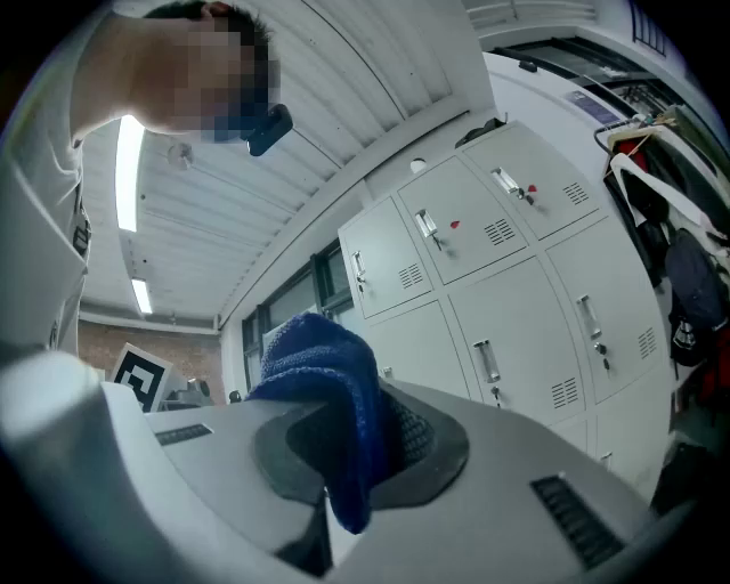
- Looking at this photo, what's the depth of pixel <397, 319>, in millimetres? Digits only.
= 536
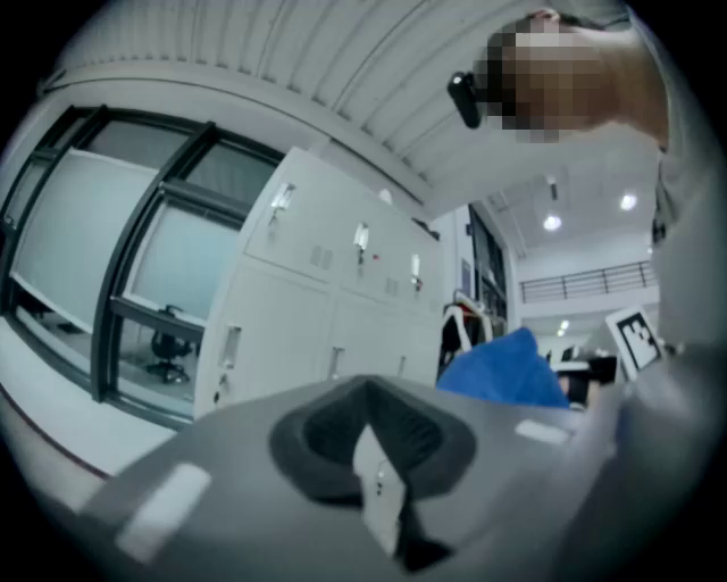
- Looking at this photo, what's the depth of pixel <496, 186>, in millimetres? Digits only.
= 1152
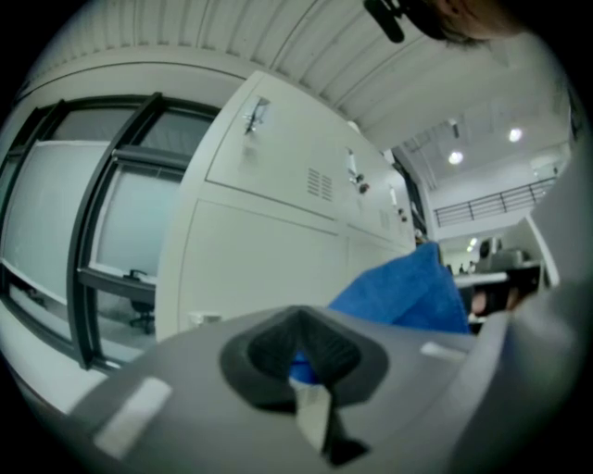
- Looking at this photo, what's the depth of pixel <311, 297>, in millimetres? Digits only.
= 233
